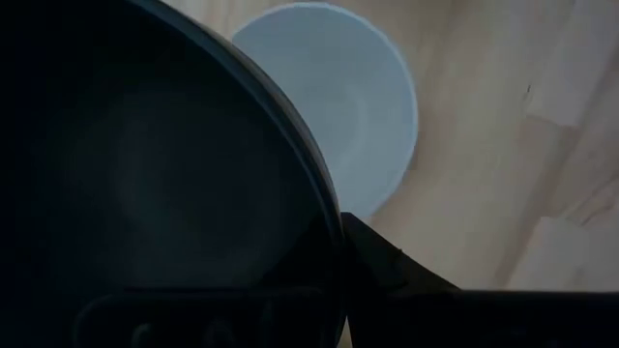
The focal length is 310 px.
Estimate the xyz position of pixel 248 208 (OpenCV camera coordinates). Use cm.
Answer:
(-2.6, 1.3, 12.9)

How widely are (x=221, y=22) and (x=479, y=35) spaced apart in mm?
241

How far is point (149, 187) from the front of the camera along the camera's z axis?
0.13 metres

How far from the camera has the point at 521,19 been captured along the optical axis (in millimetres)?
262

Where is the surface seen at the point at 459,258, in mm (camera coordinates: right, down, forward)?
(141, 77, 297)

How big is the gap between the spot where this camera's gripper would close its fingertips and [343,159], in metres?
0.20

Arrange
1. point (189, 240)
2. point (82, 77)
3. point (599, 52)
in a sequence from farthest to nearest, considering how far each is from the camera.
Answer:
point (599, 52)
point (189, 240)
point (82, 77)

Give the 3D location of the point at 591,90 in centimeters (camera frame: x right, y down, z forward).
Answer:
(23.4, -7.3, 25.9)

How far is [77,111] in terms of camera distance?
0.393 ft

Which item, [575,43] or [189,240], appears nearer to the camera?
[189,240]

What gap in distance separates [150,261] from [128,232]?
0.054 ft

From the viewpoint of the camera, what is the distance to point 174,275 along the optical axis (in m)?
0.14

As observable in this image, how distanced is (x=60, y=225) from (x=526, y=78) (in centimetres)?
34.0

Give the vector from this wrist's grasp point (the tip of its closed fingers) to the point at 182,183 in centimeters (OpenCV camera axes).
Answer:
(-6.4, -1.7, 2.1)

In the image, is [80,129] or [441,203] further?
[441,203]

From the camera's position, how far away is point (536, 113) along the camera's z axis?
26.9 cm

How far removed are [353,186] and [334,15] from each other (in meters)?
0.15

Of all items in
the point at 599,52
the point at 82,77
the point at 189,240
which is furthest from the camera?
the point at 599,52

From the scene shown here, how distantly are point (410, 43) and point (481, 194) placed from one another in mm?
152

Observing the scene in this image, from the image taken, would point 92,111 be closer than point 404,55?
Yes

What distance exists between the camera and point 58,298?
13.9cm

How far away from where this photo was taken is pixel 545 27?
259 mm

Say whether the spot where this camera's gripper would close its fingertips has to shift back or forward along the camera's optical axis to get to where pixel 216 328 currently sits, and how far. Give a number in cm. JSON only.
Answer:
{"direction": "back", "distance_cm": 7.4}

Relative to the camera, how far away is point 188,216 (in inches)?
5.32

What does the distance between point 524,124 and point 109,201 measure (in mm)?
312

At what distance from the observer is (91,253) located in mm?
138

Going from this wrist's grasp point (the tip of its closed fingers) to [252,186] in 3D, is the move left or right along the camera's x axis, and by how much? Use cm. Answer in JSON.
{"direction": "left", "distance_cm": 3.3}
